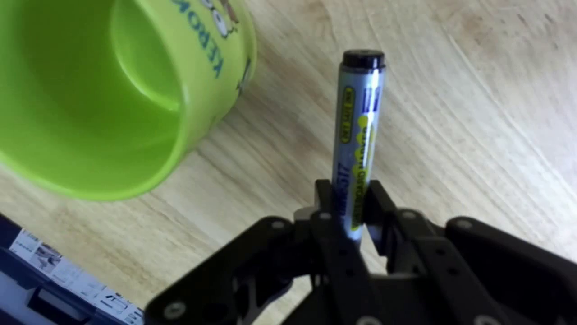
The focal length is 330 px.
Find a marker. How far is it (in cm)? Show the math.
Pixel: (358, 130)
Opposite edges: (334, 146), (374, 149)
Size in the image = √((374 - 334)² + (149 - 146)²) = 40 px
True size ≈ 1.8 cm
Depth = focal length × true size / size in the image = 330 × 1.8 / 40 = 14.8 cm
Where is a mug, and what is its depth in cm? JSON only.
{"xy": [204, 85], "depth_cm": 10.5}
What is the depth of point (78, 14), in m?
0.15
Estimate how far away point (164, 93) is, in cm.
18.8
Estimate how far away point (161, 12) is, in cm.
8.9
